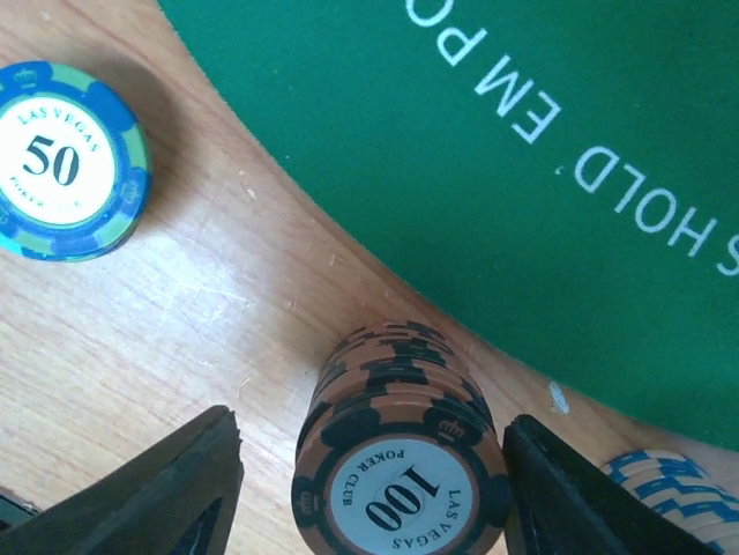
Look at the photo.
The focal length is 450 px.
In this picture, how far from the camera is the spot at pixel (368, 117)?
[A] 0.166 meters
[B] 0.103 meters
B
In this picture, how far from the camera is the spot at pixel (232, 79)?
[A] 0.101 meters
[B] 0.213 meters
A
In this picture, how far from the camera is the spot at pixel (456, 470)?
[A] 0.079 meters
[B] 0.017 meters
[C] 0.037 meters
A
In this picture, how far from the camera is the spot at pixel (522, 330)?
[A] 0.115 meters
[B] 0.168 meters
A
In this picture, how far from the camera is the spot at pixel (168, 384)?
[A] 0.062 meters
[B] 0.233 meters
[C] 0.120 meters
C
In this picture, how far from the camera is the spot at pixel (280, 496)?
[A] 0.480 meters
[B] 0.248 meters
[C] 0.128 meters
C
